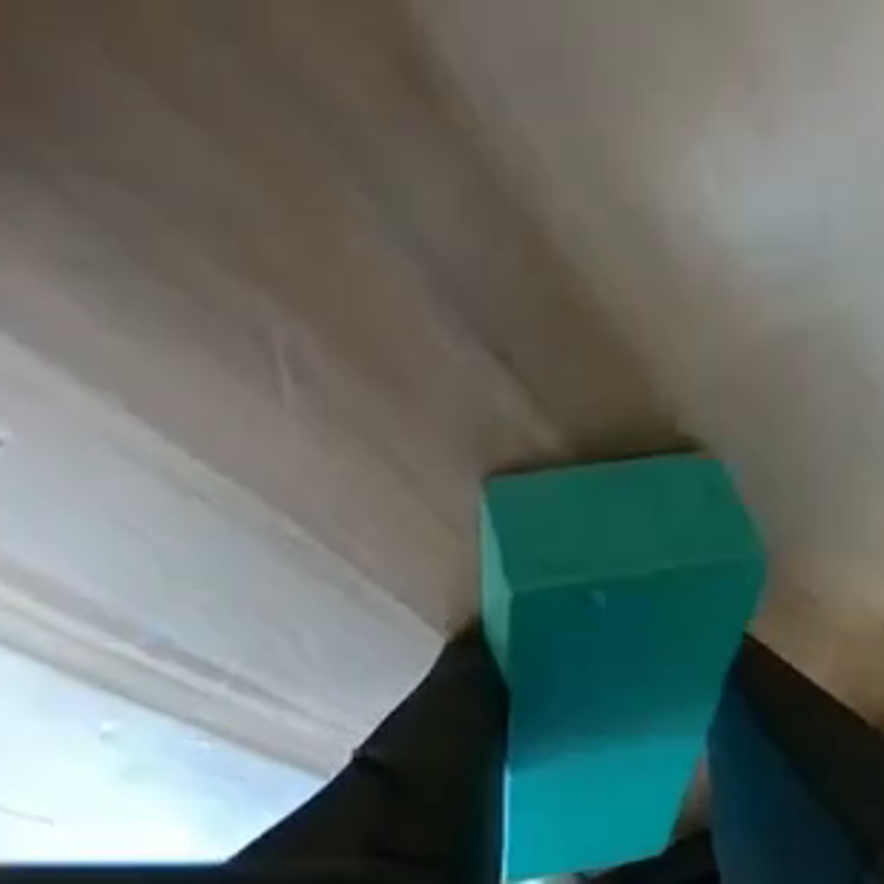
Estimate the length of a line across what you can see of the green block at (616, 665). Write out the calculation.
Real size ≈ 2.2 cm
Edge pixels: (506, 675), (732, 655)
Size in the image = √((732 - 506)² + (675 - 655)²) = 227 px
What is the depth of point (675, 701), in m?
0.095
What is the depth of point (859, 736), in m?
0.080
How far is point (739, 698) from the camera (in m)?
0.090
